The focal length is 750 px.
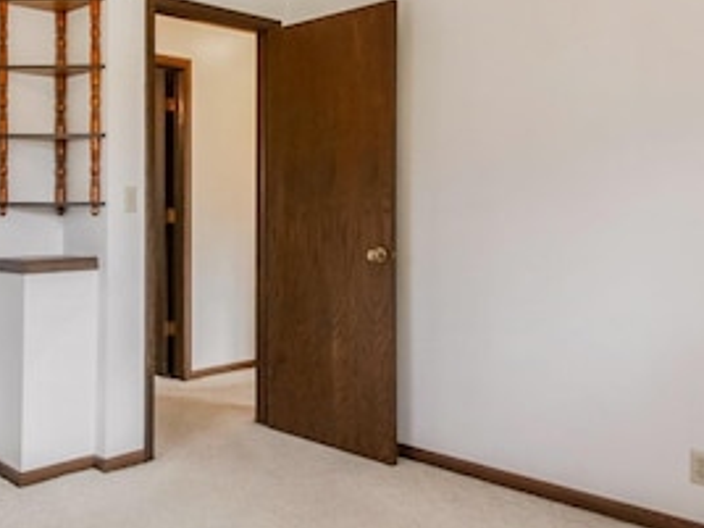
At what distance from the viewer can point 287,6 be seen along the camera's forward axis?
388cm

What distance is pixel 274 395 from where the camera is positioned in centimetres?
390

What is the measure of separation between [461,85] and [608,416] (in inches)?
55.6

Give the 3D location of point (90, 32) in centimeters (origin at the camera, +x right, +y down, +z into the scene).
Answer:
(-112, -99, 303)

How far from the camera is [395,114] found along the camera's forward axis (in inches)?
131

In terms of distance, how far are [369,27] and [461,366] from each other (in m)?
1.52

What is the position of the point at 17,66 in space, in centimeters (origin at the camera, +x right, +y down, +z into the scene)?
(-142, -84, 295)

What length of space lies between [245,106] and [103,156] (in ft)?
7.05

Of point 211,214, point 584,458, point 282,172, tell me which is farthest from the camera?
point 211,214

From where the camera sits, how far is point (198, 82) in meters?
4.82

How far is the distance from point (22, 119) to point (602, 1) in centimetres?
237

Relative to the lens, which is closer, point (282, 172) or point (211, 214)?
point (282, 172)

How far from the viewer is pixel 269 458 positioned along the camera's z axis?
343 cm

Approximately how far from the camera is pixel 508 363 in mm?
3261

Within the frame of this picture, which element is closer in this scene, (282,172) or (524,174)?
(524,174)

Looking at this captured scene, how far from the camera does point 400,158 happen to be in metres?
3.49

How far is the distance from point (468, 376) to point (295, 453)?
85 cm

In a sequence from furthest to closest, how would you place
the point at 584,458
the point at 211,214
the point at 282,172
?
1. the point at 211,214
2. the point at 282,172
3. the point at 584,458

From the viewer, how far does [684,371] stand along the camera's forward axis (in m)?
2.85

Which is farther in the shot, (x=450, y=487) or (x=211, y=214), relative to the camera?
(x=211, y=214)

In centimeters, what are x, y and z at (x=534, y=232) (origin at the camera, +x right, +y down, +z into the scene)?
(69, -14, 315)

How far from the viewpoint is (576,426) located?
3.10 metres

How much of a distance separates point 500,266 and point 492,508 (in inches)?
36.4
